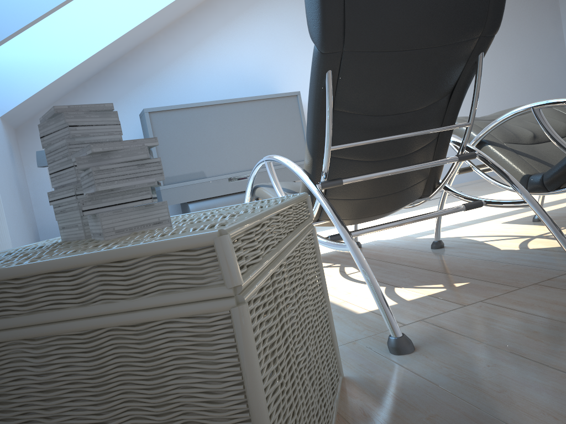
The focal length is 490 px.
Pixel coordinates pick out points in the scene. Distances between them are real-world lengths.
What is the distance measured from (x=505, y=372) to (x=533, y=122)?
1.80 m

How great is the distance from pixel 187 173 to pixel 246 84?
1.40m

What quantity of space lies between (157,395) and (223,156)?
445 cm

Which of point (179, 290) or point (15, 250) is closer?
point (179, 290)

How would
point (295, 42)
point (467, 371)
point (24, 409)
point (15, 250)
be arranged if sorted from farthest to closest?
point (295, 42), point (467, 371), point (15, 250), point (24, 409)

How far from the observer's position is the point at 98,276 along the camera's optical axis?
0.63 m

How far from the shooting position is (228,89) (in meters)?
5.48

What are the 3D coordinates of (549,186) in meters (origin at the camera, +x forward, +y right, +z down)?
(2.04, 1.11, -0.10)

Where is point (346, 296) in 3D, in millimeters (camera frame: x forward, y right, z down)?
(2137, 278, 367)

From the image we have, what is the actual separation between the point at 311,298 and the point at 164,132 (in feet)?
12.9

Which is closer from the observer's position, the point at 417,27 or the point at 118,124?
the point at 118,124

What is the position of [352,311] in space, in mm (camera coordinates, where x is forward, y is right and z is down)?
(1904, 272, 385)

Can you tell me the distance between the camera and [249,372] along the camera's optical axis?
0.59m

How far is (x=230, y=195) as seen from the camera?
16.4ft

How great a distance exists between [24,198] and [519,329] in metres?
4.34

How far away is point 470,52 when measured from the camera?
1817 millimetres

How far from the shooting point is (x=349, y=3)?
5.01 ft

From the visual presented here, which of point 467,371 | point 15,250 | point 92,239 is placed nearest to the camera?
point 92,239

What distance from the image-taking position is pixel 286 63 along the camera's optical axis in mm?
5709

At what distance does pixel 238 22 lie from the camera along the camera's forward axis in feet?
18.1

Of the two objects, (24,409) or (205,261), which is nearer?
(205,261)

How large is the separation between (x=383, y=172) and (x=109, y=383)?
56.8 inches

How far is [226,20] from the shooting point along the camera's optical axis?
18.0 feet
